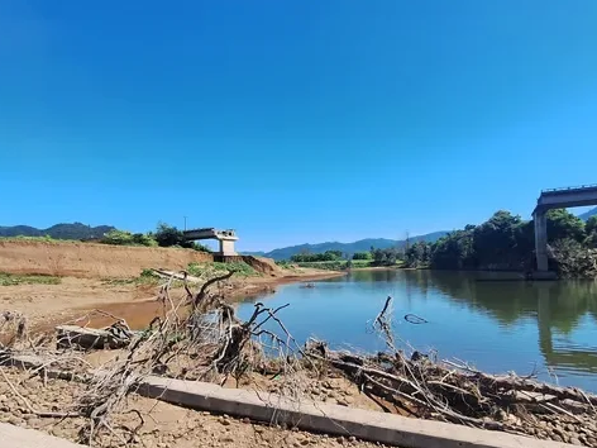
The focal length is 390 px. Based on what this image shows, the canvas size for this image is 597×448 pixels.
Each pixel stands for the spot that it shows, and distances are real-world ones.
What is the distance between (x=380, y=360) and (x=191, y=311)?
2.98 meters

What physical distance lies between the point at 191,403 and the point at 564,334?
1364 cm

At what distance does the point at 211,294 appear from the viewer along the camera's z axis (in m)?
6.13

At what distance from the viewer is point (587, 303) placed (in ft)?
71.4

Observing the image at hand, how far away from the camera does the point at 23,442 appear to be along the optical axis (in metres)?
2.89

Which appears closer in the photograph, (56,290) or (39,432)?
(39,432)

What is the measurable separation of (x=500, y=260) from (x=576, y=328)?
4605 centimetres

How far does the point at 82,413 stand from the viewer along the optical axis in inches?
155

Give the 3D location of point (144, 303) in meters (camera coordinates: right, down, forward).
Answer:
(-8.61, 4.52, 20.72)

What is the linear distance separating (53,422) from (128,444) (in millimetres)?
1040

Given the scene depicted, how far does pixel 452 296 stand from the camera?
86.3ft

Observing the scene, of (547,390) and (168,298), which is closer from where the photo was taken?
(547,390)

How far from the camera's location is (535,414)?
4456 mm

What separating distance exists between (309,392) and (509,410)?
2.38 metres

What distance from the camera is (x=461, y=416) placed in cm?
413

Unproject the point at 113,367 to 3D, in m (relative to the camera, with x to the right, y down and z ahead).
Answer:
(-2.37, 1.85, 4.64)

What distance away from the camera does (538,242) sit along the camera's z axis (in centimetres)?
4517

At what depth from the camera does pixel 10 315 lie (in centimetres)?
715

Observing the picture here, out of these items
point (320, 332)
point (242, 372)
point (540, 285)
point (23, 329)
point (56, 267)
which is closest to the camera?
point (242, 372)

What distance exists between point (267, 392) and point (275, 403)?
64 centimetres

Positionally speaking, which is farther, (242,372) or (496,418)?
(242,372)

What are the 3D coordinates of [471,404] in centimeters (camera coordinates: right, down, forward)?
(214, 228, 472)

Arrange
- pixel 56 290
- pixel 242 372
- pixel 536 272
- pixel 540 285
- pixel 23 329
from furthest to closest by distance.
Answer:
1. pixel 536 272
2. pixel 540 285
3. pixel 56 290
4. pixel 23 329
5. pixel 242 372
